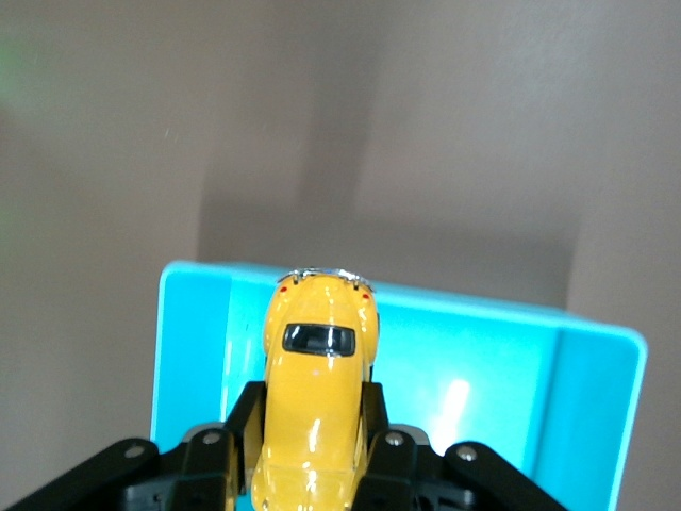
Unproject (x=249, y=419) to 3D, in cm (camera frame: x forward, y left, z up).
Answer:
(13.3, 3.0, -5.3)

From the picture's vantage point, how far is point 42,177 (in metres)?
0.41

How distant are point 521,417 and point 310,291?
11.50 inches

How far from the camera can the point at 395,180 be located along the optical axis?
357 millimetres

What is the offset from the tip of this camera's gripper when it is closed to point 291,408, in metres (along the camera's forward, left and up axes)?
(-0.017, 0.008, 0.006)

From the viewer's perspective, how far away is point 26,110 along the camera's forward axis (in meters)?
0.40

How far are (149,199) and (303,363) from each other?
312 millimetres

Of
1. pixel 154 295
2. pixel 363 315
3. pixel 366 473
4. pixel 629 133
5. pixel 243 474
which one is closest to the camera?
pixel 366 473

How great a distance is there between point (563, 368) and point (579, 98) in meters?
0.22

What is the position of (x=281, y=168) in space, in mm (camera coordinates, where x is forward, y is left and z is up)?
(370, 55, 79)

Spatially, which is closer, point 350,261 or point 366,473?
point 366,473

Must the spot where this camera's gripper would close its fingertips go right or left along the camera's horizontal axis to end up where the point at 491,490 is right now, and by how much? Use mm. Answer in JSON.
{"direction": "right", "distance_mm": 45}

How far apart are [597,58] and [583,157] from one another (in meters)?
0.08

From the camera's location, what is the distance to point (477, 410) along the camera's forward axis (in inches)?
14.39

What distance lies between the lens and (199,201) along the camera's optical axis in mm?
385

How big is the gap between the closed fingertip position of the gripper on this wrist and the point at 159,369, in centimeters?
17.8

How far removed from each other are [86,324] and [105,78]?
0.796 ft

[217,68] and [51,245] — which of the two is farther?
[51,245]

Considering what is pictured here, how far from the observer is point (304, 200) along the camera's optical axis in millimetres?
370

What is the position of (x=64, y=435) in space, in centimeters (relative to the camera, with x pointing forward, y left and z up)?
(43.4, 29.7, -19.0)

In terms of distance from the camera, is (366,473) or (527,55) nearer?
(366,473)

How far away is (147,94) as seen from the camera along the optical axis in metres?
0.38

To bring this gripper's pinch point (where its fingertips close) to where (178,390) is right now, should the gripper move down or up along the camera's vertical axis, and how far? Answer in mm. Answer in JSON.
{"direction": "down", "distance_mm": 45}

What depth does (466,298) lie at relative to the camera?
0.35 m

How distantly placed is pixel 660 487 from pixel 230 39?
1.772 ft

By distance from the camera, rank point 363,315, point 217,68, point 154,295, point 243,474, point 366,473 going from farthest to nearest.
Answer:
1. point 154,295
2. point 217,68
3. point 363,315
4. point 243,474
5. point 366,473

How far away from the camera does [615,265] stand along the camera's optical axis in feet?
1.10
